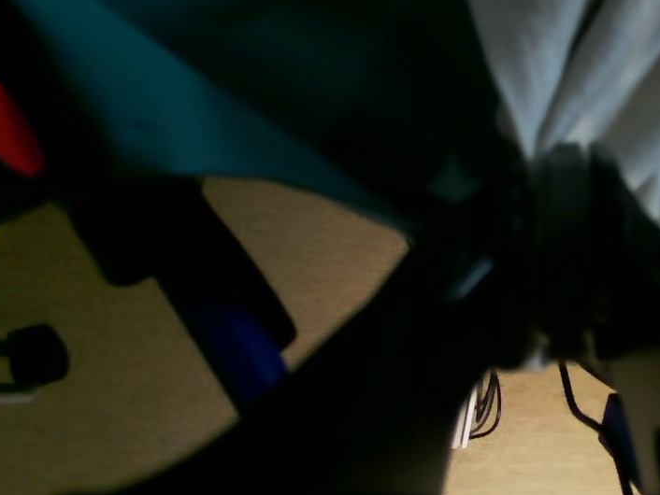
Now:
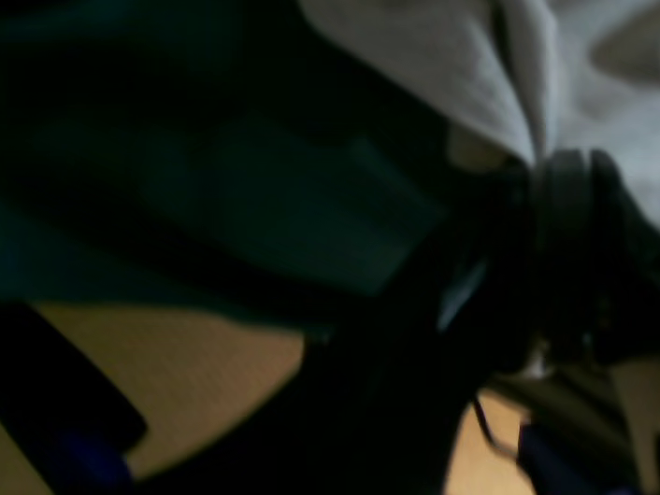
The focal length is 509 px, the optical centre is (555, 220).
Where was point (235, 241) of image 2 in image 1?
[401, 159]
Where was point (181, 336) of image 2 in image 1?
[294, 270]
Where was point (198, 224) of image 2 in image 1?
[371, 137]
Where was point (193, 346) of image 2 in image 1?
[303, 280]
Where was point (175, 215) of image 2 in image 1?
[351, 125]
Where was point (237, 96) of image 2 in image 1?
[418, 13]
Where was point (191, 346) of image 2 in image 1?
[301, 280]
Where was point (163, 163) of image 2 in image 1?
[346, 73]
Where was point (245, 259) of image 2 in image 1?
[408, 178]
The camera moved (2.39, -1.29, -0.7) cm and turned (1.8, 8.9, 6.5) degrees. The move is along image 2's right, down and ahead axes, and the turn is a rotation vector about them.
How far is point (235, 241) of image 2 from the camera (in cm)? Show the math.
In image 1: (401, 159)
Lens distortion: small
Corrected for the turn = (401, 159) rotated by (-1.8, -8.9, -6.5) degrees = (305, 195)
Parallax in x = 305 - 235 = 70 px
Pixels from centre = 305 - 555 = -250 px
Depth = (focal length · move right - pixels from centre · move ahead) / parallax = (509 · 2.39 - (-250) · (-0.7)) / 70 = (1216.51 - 175) / 70 = 1041.51 / 70 = 14.9 cm
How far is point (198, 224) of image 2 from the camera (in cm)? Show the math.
In image 1: (371, 137)
Lens distortion: small
Corrected for the turn = (371, 137) rotated by (-1.8, -8.9, -6.5) degrees = (268, 175)
Parallax in x = 268 - 198 = 70 px
Pixels from centre = 268 - 555 = -287 px
Depth = (focal length · move right - pixels from centre · move ahead) / parallax = (509 · 2.39 - (-287) · (-0.7)) / 70 = (1216.51 - 200.9) / 70 = 1015.61 / 70 = 14.5 cm
